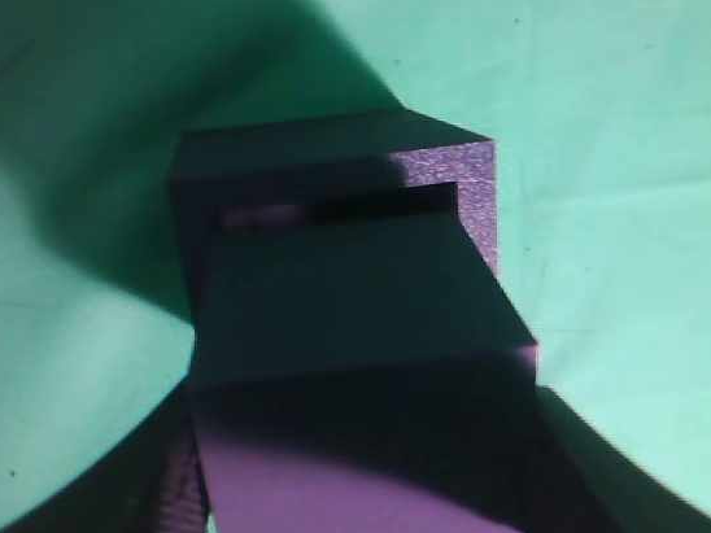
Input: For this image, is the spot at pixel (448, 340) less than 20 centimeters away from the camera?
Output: yes
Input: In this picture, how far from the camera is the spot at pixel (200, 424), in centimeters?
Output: 9.9 centimeters
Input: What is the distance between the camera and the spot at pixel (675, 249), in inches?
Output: 10.9 inches
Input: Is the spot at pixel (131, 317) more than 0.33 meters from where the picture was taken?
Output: no
